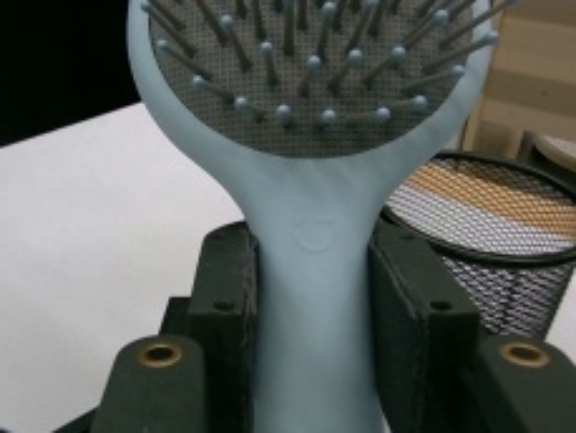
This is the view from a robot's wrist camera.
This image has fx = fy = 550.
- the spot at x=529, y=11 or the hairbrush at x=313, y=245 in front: the hairbrush at x=313, y=245
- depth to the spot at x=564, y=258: 19.2 cm
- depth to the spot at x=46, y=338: 27.8 cm
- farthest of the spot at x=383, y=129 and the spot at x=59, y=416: the spot at x=59, y=416
